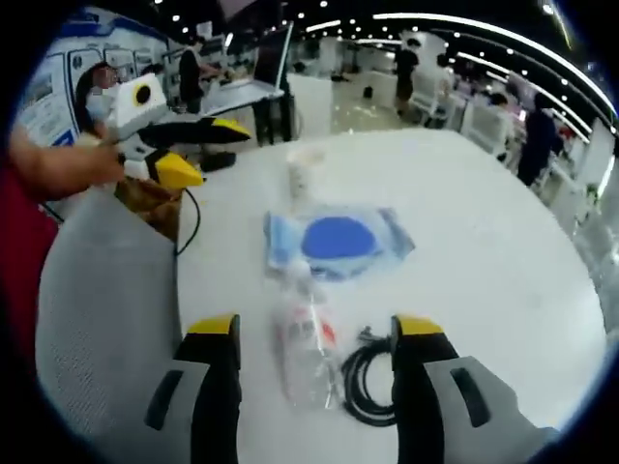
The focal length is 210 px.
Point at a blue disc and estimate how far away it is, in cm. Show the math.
Pixel: (334, 237)
Endpoints: (304, 237), (374, 237)
Span in pixels = 374 − 304 = 70 px
Physical span ≈ 11.1 cm
Distance from the camera = focal length × physical span / span in pixels = 210 × 11.1 / 70 = 33.3 cm
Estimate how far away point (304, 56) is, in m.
4.042
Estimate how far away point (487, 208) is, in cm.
39.0
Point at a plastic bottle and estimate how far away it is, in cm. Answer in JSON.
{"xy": [312, 374], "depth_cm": 15.3}
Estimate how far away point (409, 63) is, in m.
2.147
